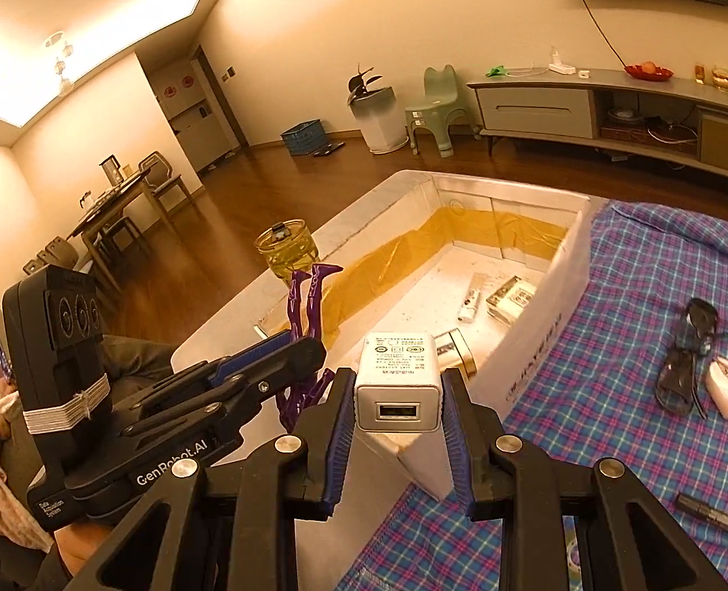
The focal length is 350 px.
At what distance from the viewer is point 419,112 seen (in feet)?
6.054

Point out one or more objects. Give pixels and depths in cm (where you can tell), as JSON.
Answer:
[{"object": "plaid cloth", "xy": [680, 470]}, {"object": "white USB charger", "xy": [399, 383], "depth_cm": 10.5}, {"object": "black marker", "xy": [726, 521]}]

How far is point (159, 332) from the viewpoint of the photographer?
1.838 meters

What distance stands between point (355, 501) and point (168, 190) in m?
4.514

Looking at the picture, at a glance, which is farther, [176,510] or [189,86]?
[189,86]

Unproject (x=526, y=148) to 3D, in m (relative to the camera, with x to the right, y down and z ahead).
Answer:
(0.901, -0.829, 1.675)

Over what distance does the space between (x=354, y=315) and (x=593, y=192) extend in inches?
53.02

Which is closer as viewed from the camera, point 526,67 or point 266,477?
point 266,477

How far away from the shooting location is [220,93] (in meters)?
4.473

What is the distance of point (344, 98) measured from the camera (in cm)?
271.0

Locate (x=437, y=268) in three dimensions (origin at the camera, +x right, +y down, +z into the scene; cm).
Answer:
(10.5, -3.9, 49.1)

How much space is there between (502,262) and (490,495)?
42.9 cm

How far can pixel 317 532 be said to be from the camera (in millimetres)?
281

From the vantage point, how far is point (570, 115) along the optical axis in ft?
3.863

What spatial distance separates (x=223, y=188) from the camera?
12.208ft

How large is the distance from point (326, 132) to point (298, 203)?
1411 millimetres

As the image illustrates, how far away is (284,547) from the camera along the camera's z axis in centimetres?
4.9

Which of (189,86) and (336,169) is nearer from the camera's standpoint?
(336,169)
